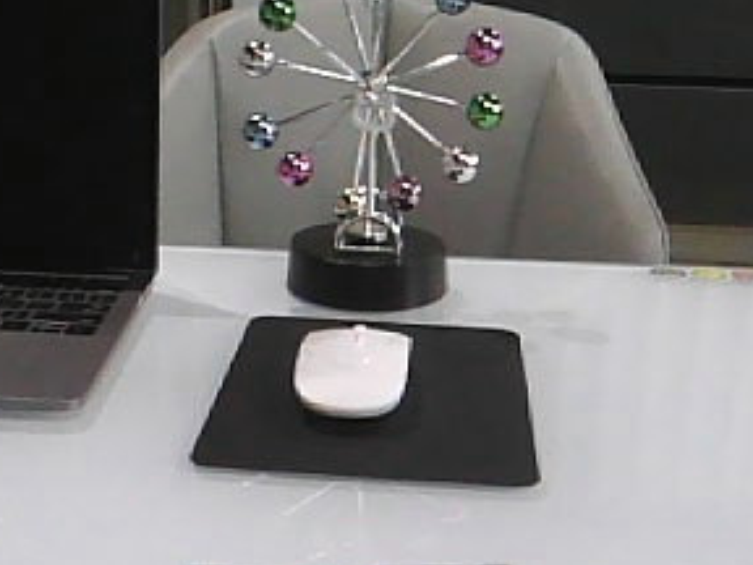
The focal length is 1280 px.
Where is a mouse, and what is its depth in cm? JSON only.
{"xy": [356, 375], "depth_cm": 65.1}
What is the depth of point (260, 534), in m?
0.543
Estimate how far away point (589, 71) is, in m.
1.036
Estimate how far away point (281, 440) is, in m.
0.624
